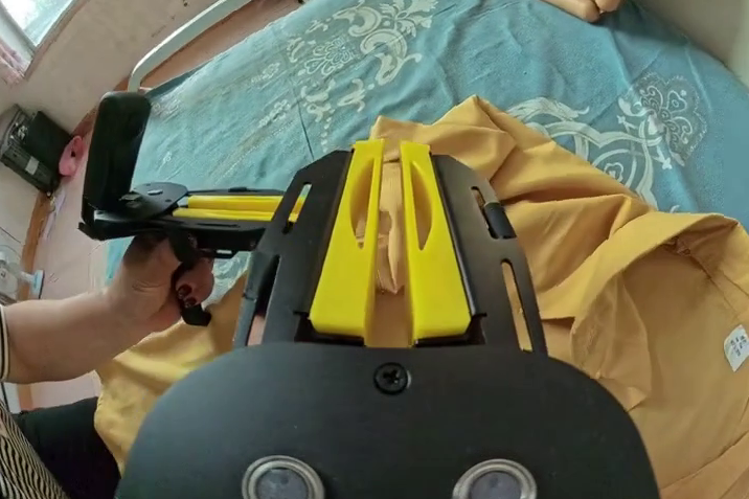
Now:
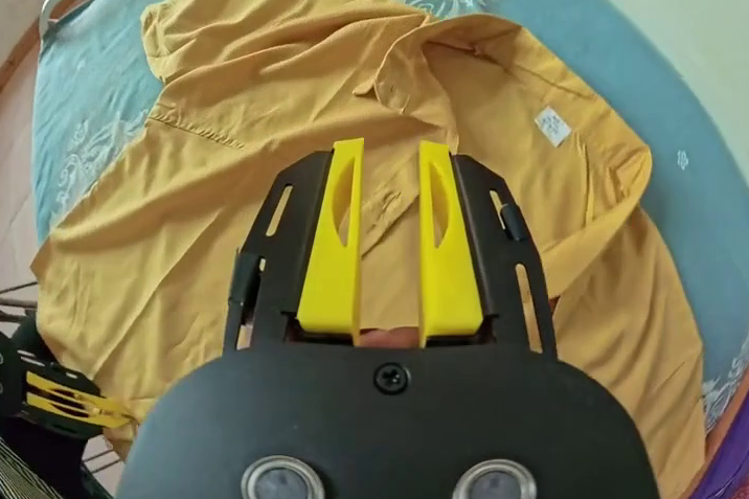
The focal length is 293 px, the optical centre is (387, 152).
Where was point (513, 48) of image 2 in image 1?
[722, 250]
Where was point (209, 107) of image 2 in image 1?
hidden
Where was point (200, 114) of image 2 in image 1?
hidden
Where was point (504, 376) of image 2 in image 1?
on the gripper
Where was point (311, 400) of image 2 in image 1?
on the gripper
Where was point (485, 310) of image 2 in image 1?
on the gripper
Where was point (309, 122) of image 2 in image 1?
hidden
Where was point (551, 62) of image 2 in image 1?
out of view
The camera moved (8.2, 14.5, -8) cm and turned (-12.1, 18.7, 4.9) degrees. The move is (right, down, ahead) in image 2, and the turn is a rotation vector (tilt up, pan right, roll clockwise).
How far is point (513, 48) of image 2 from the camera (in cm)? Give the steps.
Same point in image 1: (722, 250)
Lens distortion: too large to triangulate
Depth ≈ 31.7 cm
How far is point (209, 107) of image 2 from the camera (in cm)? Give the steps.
Same point in image 1: hidden, so can't triangulate
Depth ≈ 31.2 cm
